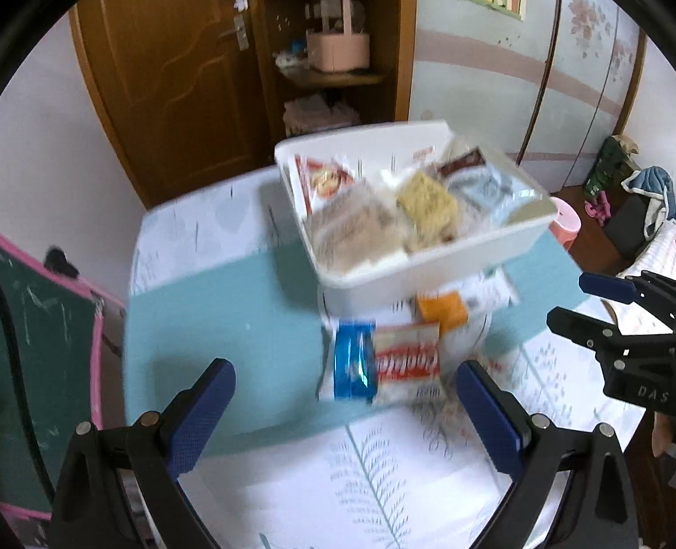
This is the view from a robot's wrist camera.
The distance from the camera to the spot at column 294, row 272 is 326 millimeters.
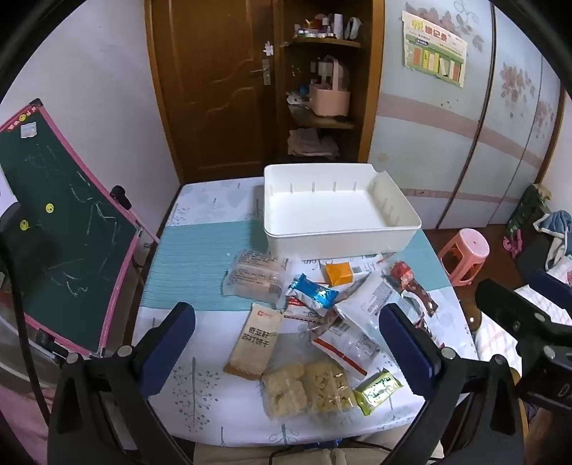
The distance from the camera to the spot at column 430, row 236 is 1382 millimeters.
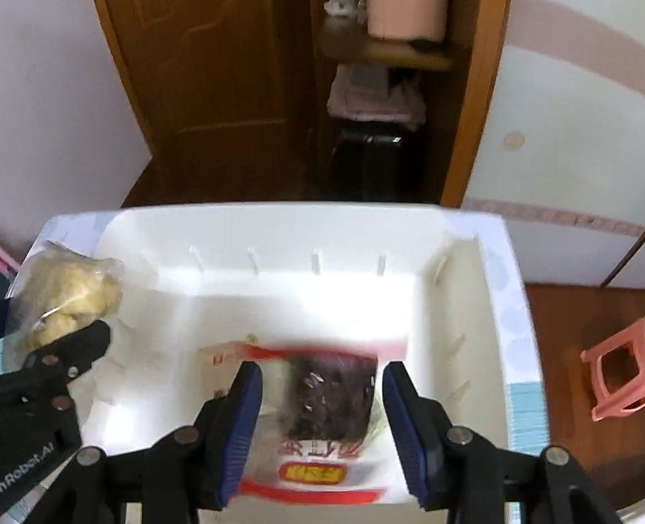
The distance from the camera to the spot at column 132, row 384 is 266 millimeters.
